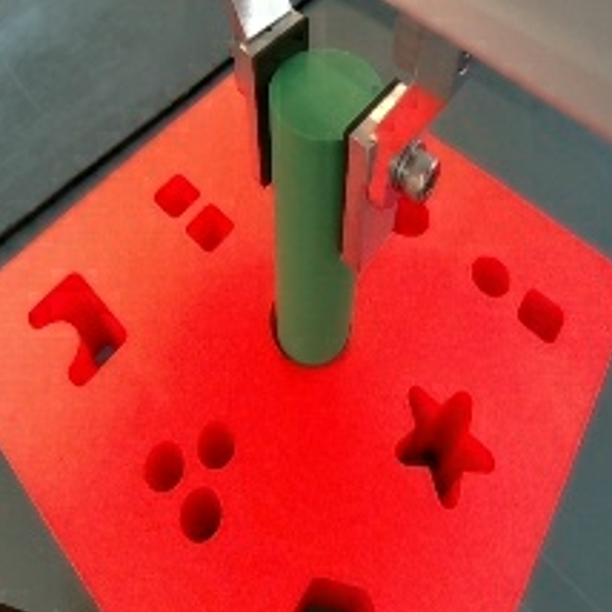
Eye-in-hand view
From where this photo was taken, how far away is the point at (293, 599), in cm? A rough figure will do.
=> 15cm
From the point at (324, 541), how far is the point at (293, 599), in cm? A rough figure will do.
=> 2cm
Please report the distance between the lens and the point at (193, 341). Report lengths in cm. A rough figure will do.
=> 19cm
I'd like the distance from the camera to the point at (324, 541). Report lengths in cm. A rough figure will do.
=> 16cm
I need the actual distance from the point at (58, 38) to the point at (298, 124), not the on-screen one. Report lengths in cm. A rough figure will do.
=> 24cm
